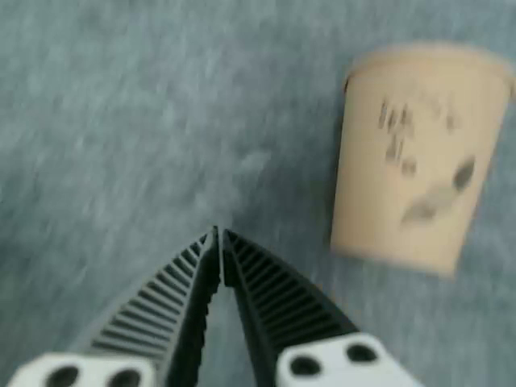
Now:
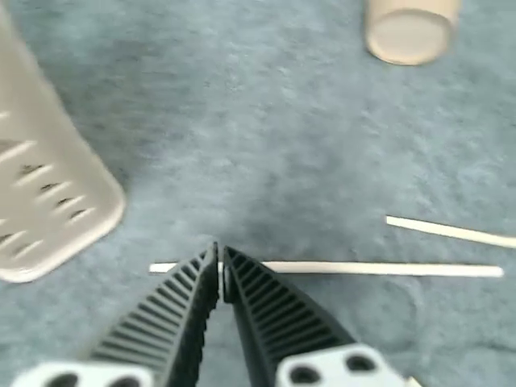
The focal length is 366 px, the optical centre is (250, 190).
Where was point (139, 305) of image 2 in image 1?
on the gripper
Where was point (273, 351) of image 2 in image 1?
on the gripper
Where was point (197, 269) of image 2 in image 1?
on the gripper
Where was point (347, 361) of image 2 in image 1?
on the gripper
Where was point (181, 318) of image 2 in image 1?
on the gripper
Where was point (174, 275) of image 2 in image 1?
on the gripper
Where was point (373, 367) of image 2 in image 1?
on the gripper
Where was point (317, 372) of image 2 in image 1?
on the gripper
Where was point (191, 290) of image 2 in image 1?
on the gripper
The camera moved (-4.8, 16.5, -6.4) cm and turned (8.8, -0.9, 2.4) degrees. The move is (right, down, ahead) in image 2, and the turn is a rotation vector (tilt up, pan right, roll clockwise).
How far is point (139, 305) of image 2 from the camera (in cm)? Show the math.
Match in image 1: it moves with the camera, so can't triangulate
Depth by eye ≈ 9.6 cm
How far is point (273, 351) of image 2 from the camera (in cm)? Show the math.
Match in image 1: it moves with the camera, so can't triangulate
Depth by eye ≈ 8.1 cm
